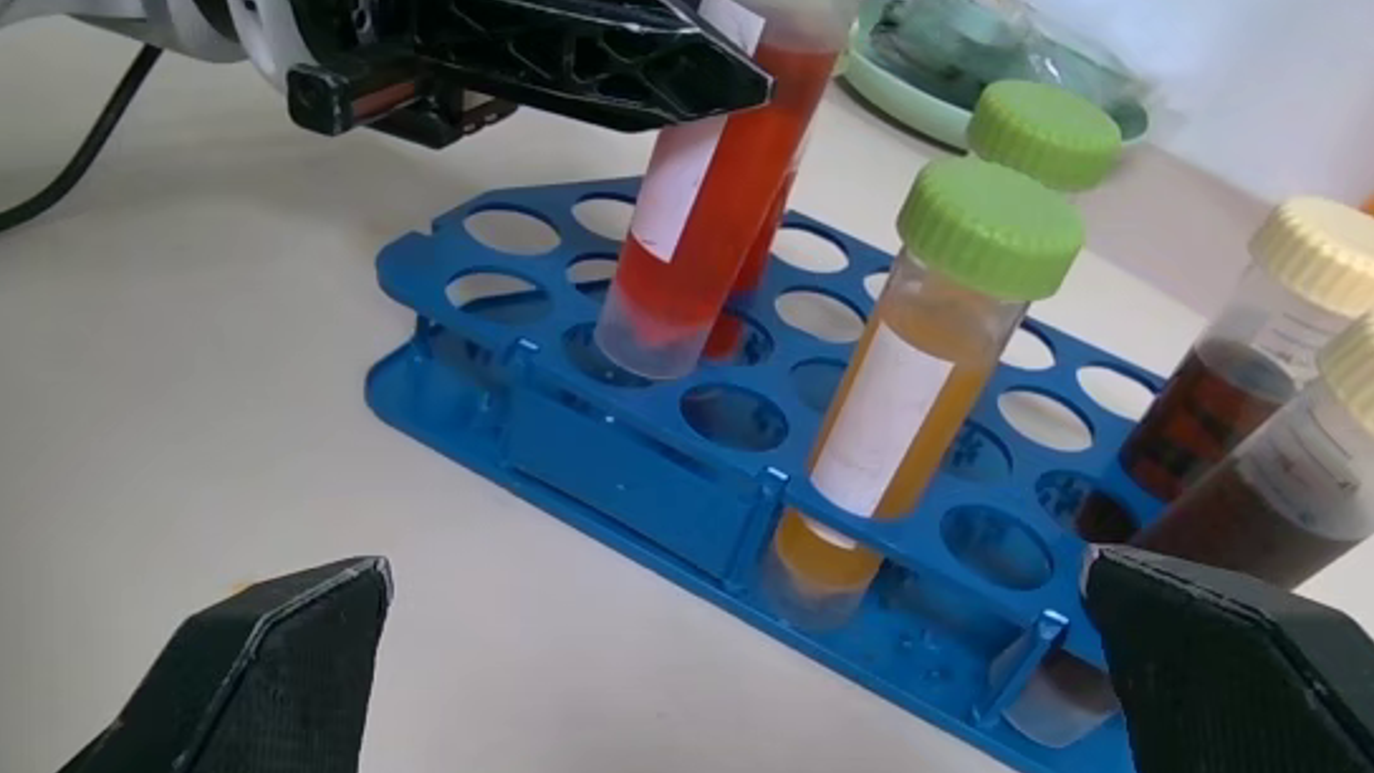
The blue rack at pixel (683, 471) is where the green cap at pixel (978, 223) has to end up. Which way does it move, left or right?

left

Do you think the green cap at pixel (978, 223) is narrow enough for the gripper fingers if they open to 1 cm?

no

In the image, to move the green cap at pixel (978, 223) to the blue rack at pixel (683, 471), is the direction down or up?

down

